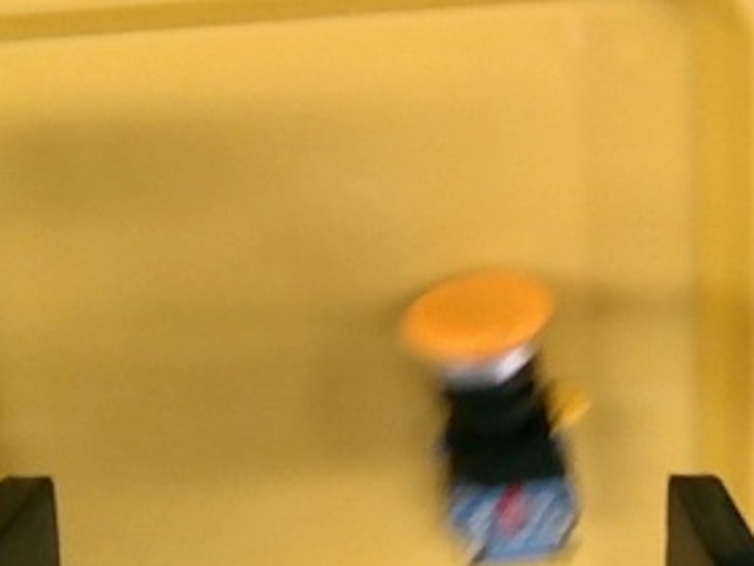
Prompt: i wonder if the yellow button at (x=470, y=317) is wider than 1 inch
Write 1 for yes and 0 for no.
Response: 1

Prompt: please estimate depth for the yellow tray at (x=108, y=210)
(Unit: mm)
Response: about 293 millimeters

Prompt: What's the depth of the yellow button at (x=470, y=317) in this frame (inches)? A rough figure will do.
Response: about 11 inches

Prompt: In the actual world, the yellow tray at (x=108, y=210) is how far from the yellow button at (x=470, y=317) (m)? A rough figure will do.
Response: about 0.11 meters

